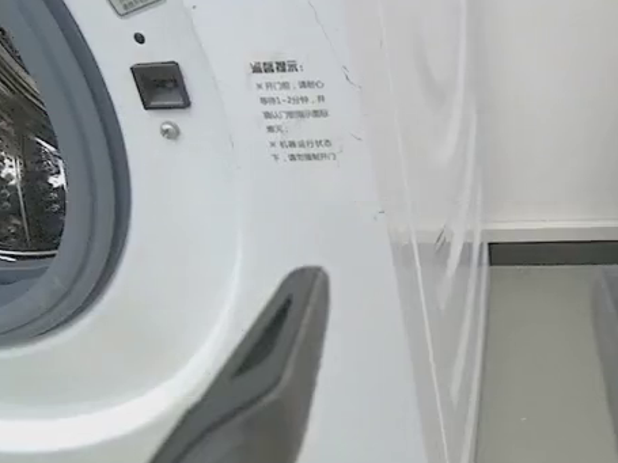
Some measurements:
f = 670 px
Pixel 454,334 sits 52.6 cm from the camera.
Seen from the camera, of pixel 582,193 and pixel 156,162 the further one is pixel 582,193.
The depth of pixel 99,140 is 35.7 cm.
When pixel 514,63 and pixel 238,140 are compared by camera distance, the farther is pixel 514,63.
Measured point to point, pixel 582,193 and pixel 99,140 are 65.7 cm apart.
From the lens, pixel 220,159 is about 34.2 cm away.
